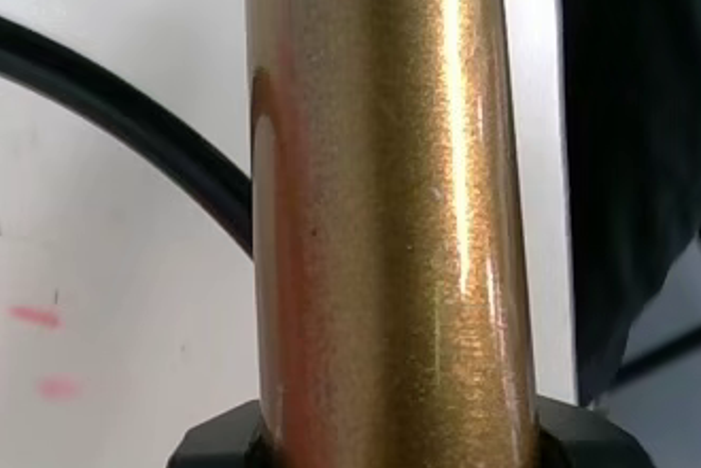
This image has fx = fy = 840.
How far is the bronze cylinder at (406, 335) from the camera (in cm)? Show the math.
True size ≈ 2.4 cm
Opposite edges: (260, 341), (528, 331)
Size in the image = √((528 - 260)² + (341 - 331)²) = 268 px
Depth = focal length · true size / size in the image = 840 · 2.4 / 268 = 7.5 cm
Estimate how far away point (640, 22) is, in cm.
59.9
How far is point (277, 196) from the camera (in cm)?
7.7
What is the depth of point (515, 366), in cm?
7.3
